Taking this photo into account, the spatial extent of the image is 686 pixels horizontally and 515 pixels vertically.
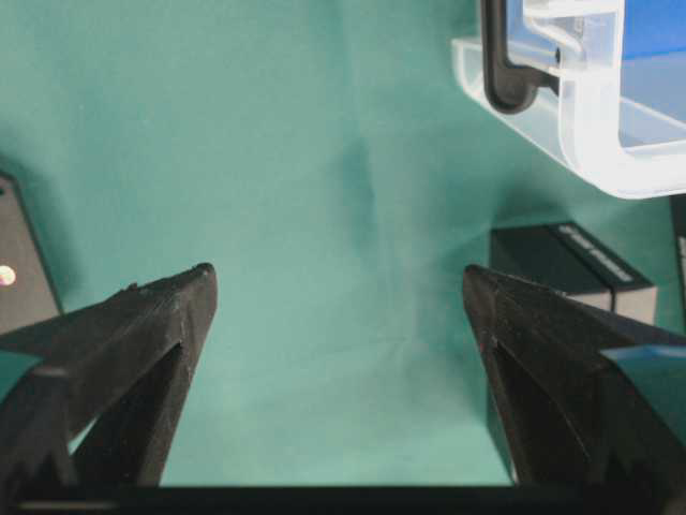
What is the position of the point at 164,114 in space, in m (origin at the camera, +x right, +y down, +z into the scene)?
(-0.085, -0.071, 0.349)

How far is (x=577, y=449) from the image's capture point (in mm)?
124

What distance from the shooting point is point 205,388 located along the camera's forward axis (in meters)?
0.41

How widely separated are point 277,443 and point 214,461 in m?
0.04

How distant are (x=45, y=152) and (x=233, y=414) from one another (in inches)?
7.46

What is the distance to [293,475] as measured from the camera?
1.471 feet

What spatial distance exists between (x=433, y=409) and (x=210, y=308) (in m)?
0.31

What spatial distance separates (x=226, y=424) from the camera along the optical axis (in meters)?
0.43

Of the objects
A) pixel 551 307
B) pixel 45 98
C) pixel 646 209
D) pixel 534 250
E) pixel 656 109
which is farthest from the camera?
pixel 646 209

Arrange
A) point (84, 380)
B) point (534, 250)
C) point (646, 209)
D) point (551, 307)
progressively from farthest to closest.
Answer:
1. point (646, 209)
2. point (534, 250)
3. point (551, 307)
4. point (84, 380)

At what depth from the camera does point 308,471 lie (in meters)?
0.45

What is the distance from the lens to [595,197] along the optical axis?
0.40 metres

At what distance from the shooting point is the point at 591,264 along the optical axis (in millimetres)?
346

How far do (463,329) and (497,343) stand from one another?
0.936ft

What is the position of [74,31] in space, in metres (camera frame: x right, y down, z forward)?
(-0.124, -0.107, 0.329)

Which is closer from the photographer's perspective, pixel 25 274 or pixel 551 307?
pixel 551 307

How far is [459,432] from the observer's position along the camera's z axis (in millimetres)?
451

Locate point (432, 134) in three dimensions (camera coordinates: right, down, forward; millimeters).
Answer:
(55, -64, 371)

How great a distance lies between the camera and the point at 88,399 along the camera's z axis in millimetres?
100

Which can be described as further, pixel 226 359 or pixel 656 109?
pixel 226 359

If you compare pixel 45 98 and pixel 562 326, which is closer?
pixel 562 326

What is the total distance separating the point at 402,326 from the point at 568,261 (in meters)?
0.11

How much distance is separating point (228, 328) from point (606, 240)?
0.23 metres
